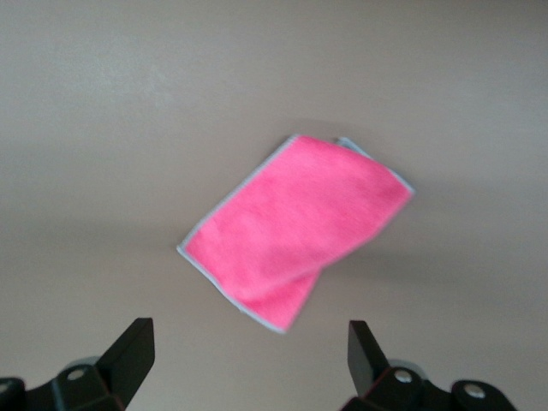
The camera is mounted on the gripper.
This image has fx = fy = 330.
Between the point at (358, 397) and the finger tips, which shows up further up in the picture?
the finger tips
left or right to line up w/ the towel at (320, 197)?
right
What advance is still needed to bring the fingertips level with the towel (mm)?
202
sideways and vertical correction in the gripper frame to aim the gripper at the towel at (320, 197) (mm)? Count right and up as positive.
[61, 47]
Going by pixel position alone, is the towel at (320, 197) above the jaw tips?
yes
